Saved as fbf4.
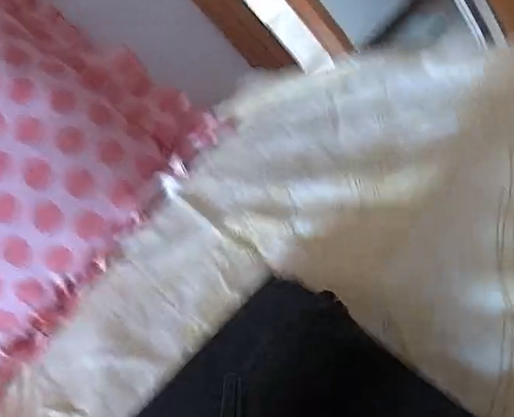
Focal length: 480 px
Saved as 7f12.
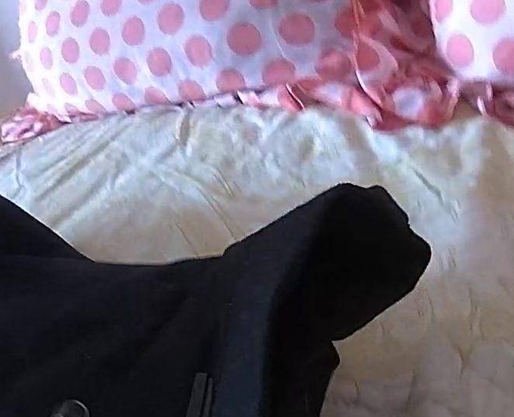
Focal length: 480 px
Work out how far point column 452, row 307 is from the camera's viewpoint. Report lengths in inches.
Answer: It's roughly 7.2 inches from the lens.
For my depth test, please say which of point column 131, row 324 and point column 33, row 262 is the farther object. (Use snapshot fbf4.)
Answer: Point column 33, row 262 is further away.
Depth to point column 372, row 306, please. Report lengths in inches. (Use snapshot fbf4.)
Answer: I'd estimate 7.2 inches.
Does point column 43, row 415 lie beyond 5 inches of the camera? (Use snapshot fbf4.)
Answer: Yes
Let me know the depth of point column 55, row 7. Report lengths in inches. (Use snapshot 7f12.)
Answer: Maybe 17.6 inches.
